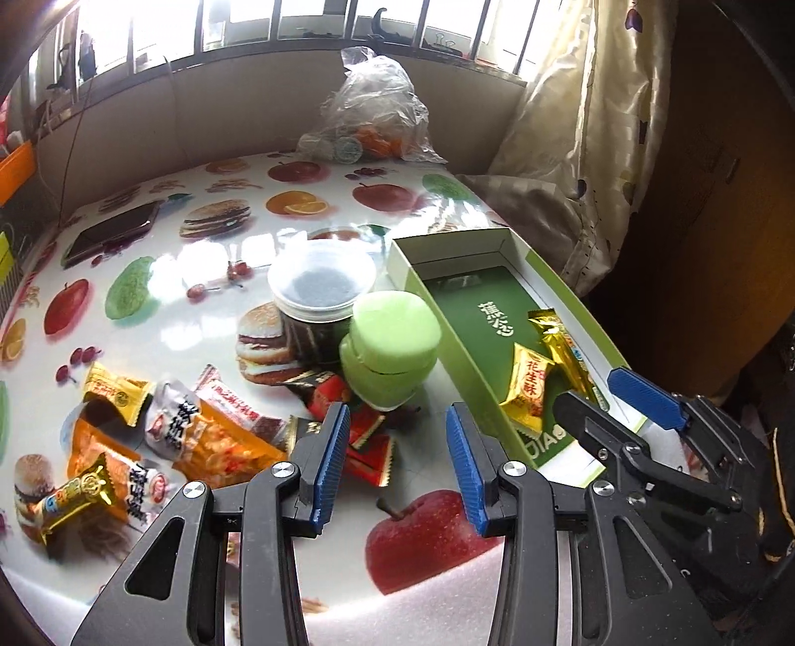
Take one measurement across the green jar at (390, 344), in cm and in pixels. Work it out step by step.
Real size ≈ 7.5 cm
Edge pixels: (368, 405), (410, 292)
Size in the image = √((410 - 368)² + (405 - 292)²) = 121 px
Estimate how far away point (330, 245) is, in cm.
20.4
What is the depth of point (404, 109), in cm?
37.0
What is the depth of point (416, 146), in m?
0.412
